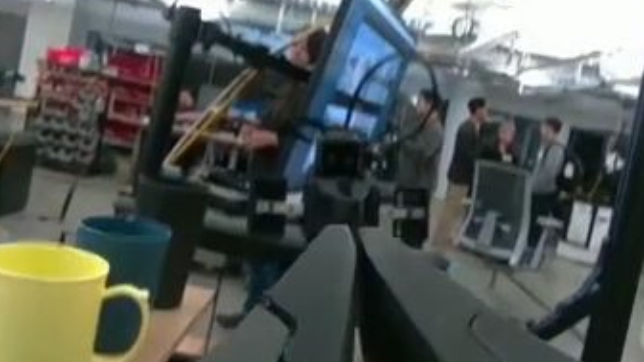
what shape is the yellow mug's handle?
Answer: It's a rounded loop, like a letter D.
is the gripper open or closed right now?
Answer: It looks closed, with the two dark fingers together near their tips.
How far is the surface at (45, 85) away from the yellow mug seen at (45, 307) (feet)?
Answer: 14.8 ft
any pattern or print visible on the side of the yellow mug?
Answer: No, the visible side is plain solid yellow.
What's nearer the camera in this picture, the surface at (338, 43) or the yellow mug seen at (45, 307)?
Answer: the yellow mug seen at (45, 307)
